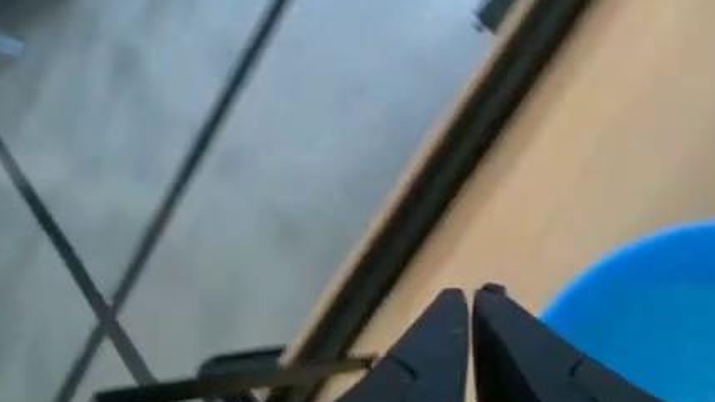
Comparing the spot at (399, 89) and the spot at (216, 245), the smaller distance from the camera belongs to the spot at (399, 89).
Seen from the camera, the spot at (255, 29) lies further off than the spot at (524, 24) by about 1.4 m.
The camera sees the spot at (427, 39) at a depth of 1.3 m.
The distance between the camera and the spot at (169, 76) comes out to 1.9 m.
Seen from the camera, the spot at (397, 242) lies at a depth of 0.3 m.
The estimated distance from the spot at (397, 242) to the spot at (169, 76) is 1.7 m.
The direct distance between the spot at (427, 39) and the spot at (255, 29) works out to 0.6 m.
